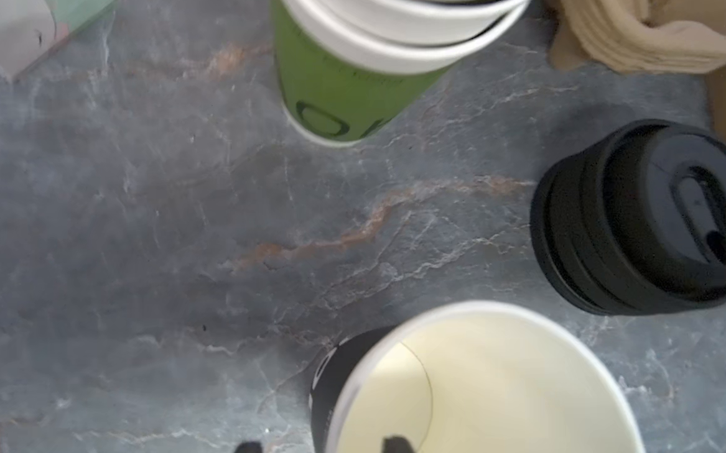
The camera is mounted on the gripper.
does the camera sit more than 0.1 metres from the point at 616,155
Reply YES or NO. YES
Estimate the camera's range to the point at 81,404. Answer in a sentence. Seen from the camera, the point at 81,404 lies at a depth of 0.175 metres.
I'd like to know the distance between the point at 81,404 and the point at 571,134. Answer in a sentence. Going straight from the point at 81,404 to the point at 571,134 covers 0.298 metres.
